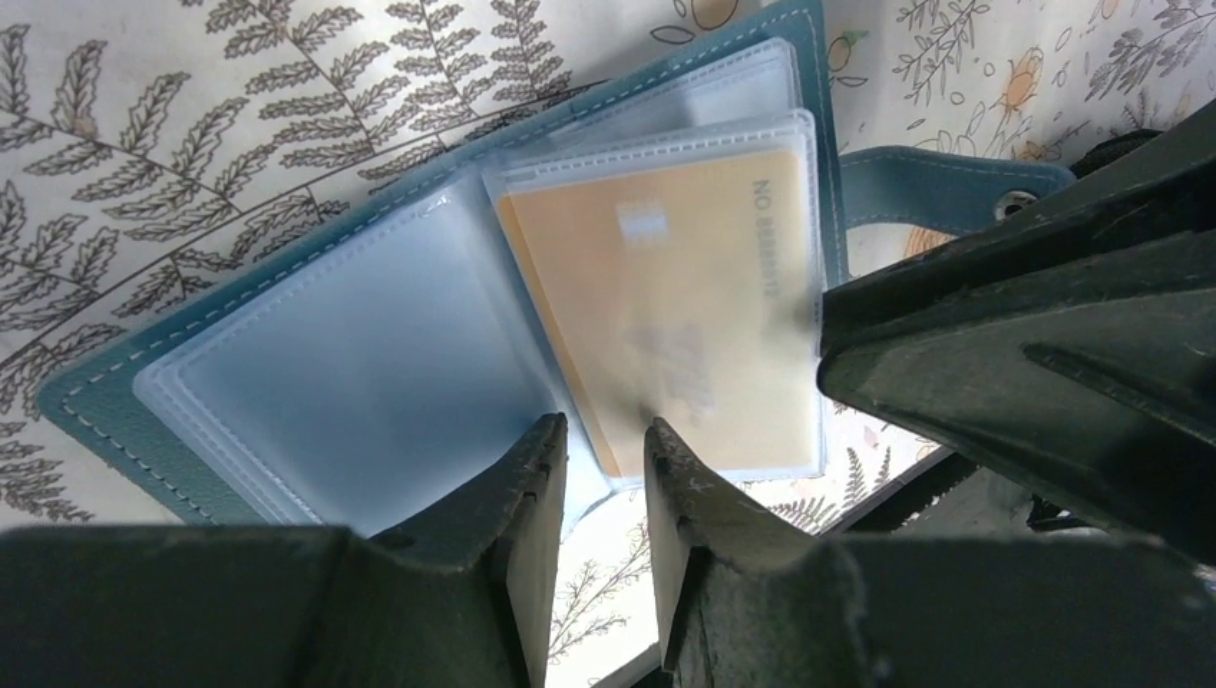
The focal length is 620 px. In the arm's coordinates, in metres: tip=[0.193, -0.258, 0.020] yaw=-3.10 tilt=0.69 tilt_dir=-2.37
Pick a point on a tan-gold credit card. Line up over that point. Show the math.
Tan-gold credit card: pixel (668, 308)
Where the gripper would land: (601, 427)
Gap right in the image ≈ 0.007 m
Gap up in the image ≈ 0.035 m
Image right, in the arm's axes = (cos(yaw), sin(yaw)) = (cos(-3.10), sin(-3.10)) = (-0.999, -0.042)
Image up, in the arm's axes = (-sin(yaw), cos(yaw)) = (0.042, -0.999)
Move = gap right * image right + gap up * image up = 0.007 * (-0.999, -0.042) + 0.035 * (0.042, -0.999) = (-0.006, -0.035) m
Goal = tip + move = (0.193, -0.258) + (-0.006, -0.035) = (0.187, -0.293) m
Length of the move = sqrt((-0.006)^2 + (-0.035)^2) = 0.036 m
Already lined up (within 0.02 m)? 0.036 >= 0.02, so no
